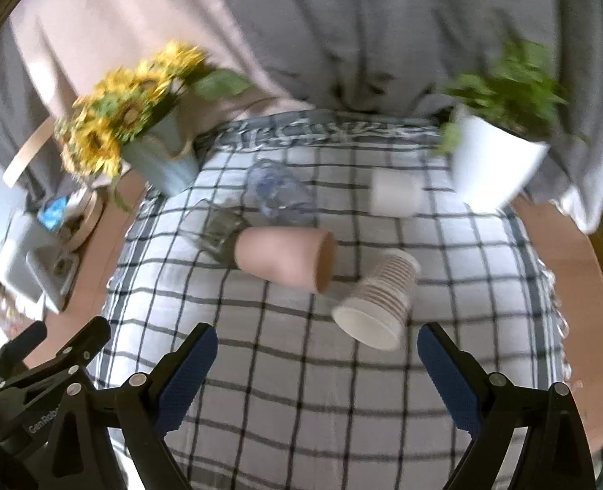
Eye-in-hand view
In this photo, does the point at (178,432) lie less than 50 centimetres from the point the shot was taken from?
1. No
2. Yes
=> 2
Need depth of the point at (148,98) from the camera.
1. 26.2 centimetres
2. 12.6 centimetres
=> 1
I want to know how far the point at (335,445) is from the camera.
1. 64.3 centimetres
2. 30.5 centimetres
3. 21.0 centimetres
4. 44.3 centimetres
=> 3
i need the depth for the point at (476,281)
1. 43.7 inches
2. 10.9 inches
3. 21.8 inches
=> 2
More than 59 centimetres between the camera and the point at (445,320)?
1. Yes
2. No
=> 2
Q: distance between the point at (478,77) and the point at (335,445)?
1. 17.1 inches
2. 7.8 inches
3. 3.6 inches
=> 1
